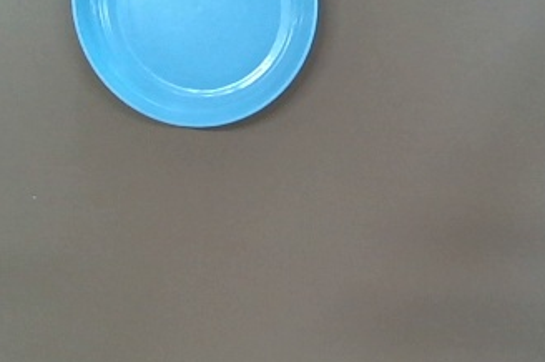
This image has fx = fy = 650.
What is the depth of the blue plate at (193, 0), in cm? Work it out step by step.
True span ~ 20.0 cm
Edges: (72, 0), (316, 0)
Apparent span = 316 - 72 = 244 px
Distance from the camera = focal length * true span / apparent span = 650 * 20.0 / 244 = 53.3 cm
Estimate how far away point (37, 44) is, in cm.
55.0
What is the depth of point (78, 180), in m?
0.574
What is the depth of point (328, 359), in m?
0.606
